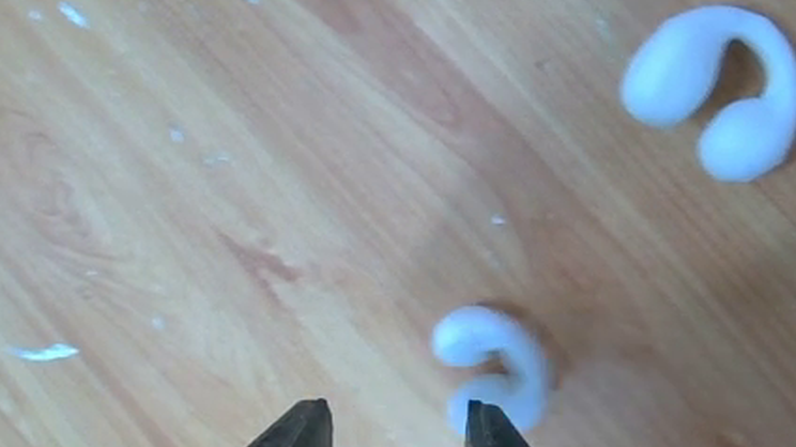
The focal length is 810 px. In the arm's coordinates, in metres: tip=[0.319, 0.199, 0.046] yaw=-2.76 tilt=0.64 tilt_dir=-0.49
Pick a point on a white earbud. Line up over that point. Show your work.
White earbud: at (669, 83)
Going straight down, the gripper lands at: (453, 358)
Offset right in the image ≈ 0.042 m
Offset up in the image ≈ 0.060 m
Image right, in the arm's axes = (cos(yaw), sin(yaw)) = (cos(-2.76), sin(-2.76)) = (-0.928, -0.372)
Image up, in the arm's axes = (-sin(yaw), cos(yaw)) = (0.372, -0.928)
Move = offset right × image right + offset up × image up = 0.042 × (-0.928, -0.372) + 0.060 × (0.372, -0.928) = (-0.017, -0.071) m
Target = tip + move = (0.319, 0.199) + (-0.017, -0.071) = (0.302, 0.128) m
Distance to move = √((-0.017)² + (-0.071)²) = 0.073 m
Lined up to begin with (within 0.02 m)? 0.073 ≥ 0.02, so no
